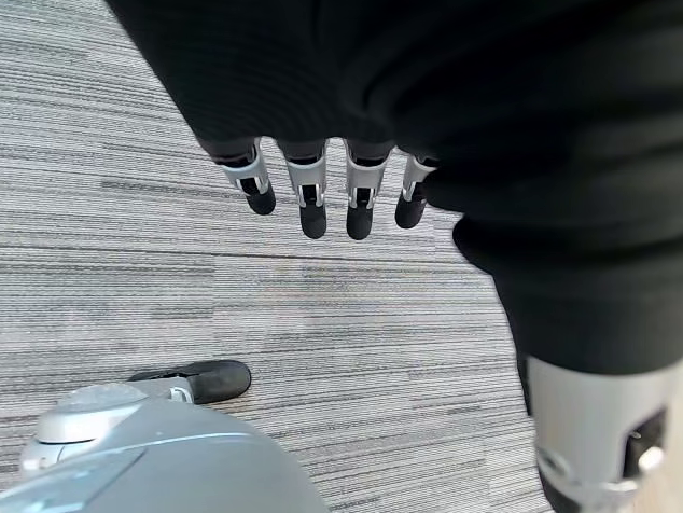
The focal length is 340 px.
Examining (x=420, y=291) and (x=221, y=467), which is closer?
(x=221, y=467)

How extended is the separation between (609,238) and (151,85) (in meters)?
0.73

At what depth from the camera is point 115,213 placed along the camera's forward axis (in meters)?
0.55

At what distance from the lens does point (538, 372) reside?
6.5cm

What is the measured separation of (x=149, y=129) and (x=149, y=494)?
0.60m

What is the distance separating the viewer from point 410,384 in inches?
24.44

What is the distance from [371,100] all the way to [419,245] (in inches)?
24.53

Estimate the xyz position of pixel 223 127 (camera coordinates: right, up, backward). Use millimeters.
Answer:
(-29, 32, -86)

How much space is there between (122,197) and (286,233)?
262 mm

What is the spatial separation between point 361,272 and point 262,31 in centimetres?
57.0

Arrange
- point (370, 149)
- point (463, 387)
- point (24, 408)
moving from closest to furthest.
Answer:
point (370, 149), point (24, 408), point (463, 387)

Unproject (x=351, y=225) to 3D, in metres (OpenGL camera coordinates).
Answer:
(0.006, 0.017, -0.189)

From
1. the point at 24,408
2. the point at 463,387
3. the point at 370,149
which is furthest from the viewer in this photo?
the point at 463,387

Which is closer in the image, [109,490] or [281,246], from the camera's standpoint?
[109,490]

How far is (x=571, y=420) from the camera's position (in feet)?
0.20

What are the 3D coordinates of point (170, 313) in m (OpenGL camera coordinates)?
(-0.273, -0.091, -0.541)

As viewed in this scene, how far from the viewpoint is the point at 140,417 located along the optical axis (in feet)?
0.66

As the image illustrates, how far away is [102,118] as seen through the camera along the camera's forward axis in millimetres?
569

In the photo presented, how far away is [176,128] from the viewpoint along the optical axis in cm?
60.7

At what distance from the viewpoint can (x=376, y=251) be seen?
0.64m

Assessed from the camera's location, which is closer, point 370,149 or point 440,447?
point 370,149

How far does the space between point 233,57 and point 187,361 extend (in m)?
0.56

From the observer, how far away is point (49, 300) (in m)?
0.50
